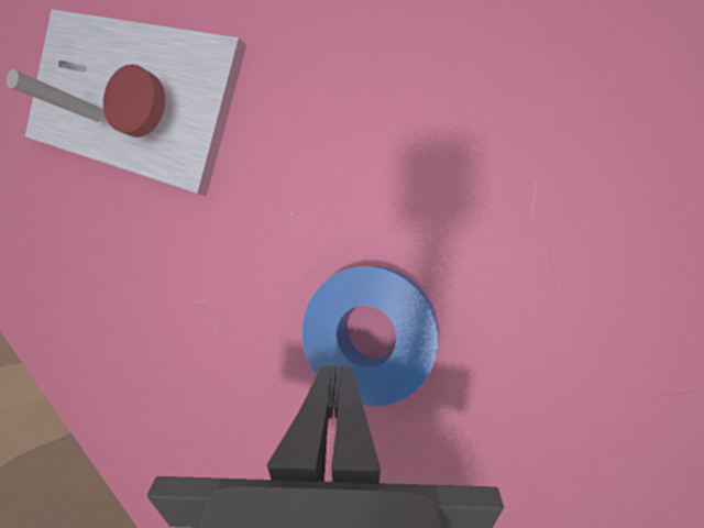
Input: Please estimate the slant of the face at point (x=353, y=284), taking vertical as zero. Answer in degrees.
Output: 90°
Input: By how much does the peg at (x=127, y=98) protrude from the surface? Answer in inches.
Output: 0.4 inches
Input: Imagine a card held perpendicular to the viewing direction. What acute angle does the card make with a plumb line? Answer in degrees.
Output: 73°
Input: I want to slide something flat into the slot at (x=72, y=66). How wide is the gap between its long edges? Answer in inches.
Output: 0.2 inches
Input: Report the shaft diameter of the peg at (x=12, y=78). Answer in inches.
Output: 0.4 inches
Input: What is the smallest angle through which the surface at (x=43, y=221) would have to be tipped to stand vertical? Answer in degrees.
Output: 90°
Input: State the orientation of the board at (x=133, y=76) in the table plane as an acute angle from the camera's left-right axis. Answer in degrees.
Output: 18°
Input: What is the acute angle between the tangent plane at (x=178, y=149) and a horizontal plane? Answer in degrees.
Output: 0°
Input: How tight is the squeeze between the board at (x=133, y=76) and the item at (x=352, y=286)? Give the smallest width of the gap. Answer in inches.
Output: 4.2 inches
